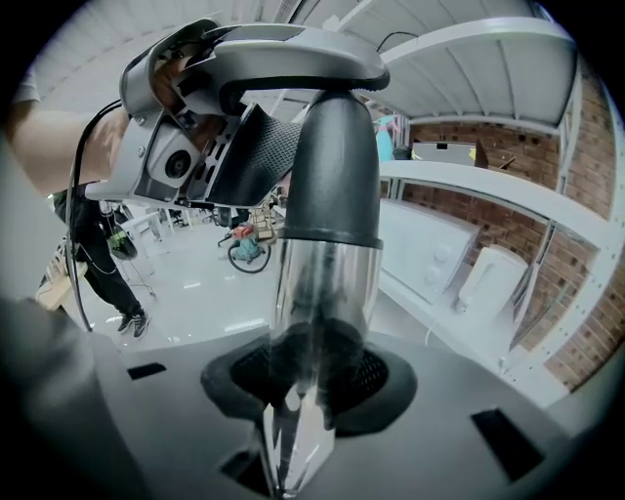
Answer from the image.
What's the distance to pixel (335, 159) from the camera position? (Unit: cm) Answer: 6.2 cm
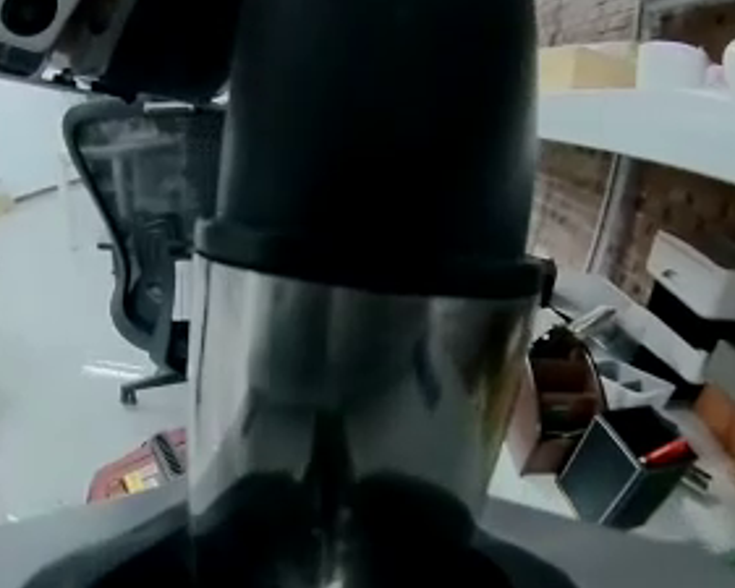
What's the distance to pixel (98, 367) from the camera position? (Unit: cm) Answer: 136.6 cm
